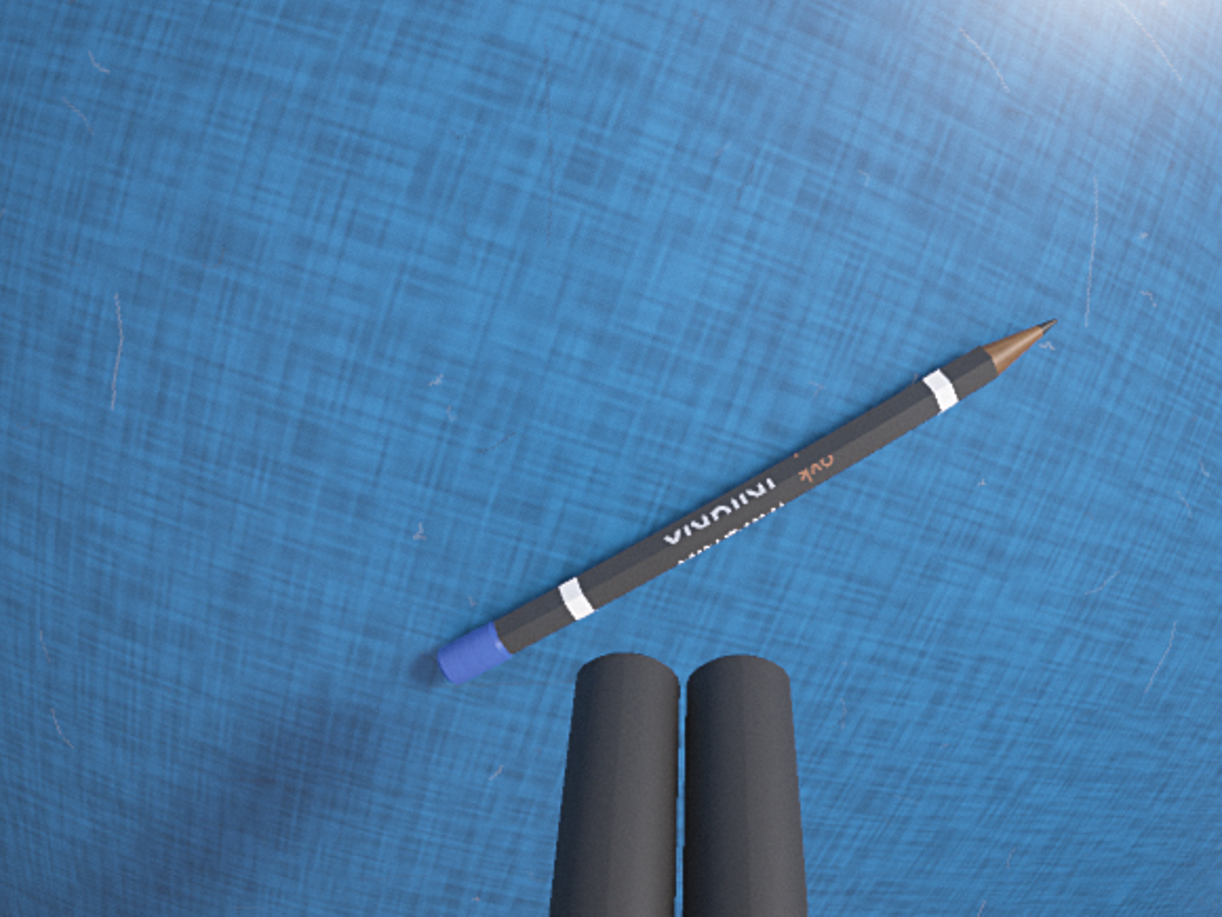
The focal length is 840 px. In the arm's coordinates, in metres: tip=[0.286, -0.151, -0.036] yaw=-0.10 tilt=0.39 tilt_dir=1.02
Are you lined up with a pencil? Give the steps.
Pencil: at (732, 509)
Spot straight below the gripper: (636, 530)
Offset right in the image ≈ 0.015 m
Offset up in the image ≈ 0.007 m
Image right, in the arm's axes = (cos(yaw), sin(yaw)) = (cos(-0.10), sin(-0.10)) = (0.995, -0.100)
Image up, in the arm's axes = (-sin(yaw), cos(yaw)) = (0.100, 0.995)
Move = offset right × image right + offset up × image up = 0.015 × (0.995, -0.100) + 0.007 × (0.100, 0.995) = (0.016, 0.005) m
Goal = tip + move = (0.286, -0.151) + (0.016, 0.005) = (0.302, -0.146) m
Length of the move = √(0.016² + 0.005²) = 0.017 m
Lined up (within 0.02 m)? 0.017 < 0.02, so yes
